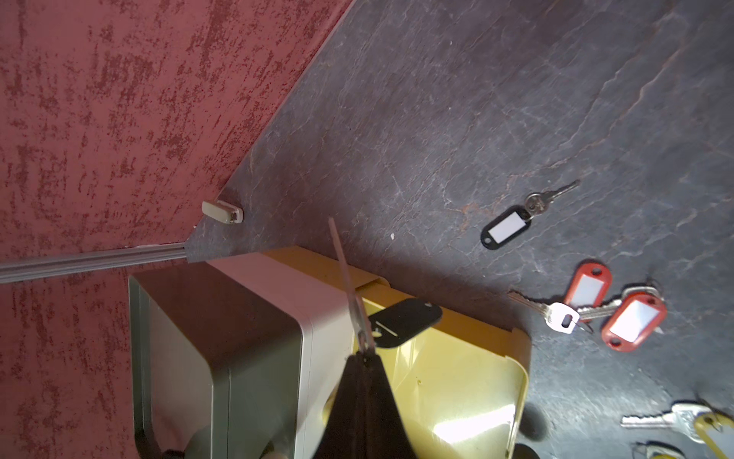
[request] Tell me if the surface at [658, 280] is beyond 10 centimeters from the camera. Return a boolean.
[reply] True
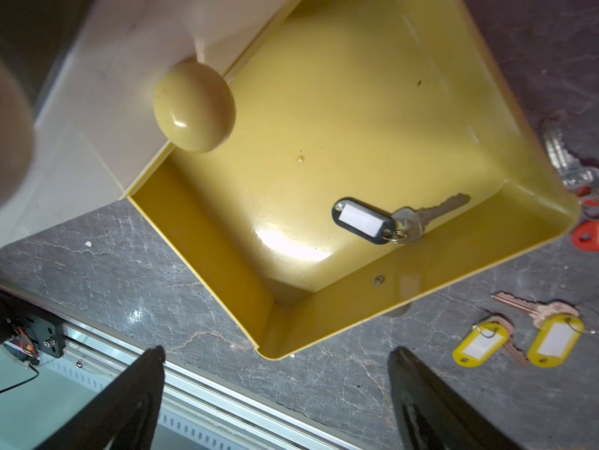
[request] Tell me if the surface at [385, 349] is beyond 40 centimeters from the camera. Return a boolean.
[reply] False
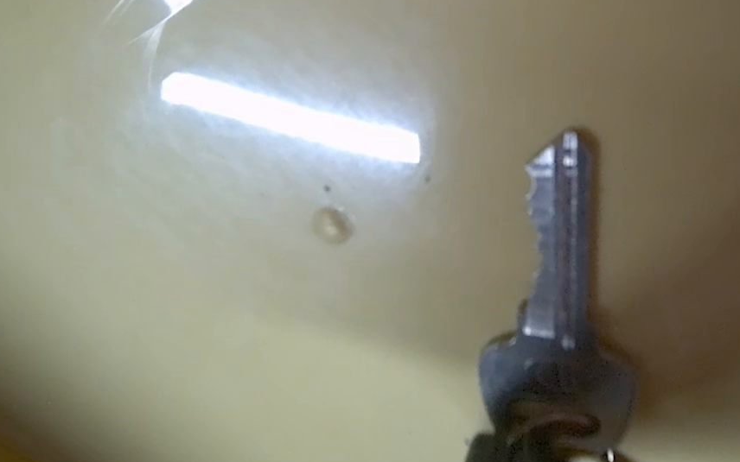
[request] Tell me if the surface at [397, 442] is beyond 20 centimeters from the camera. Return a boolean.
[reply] False
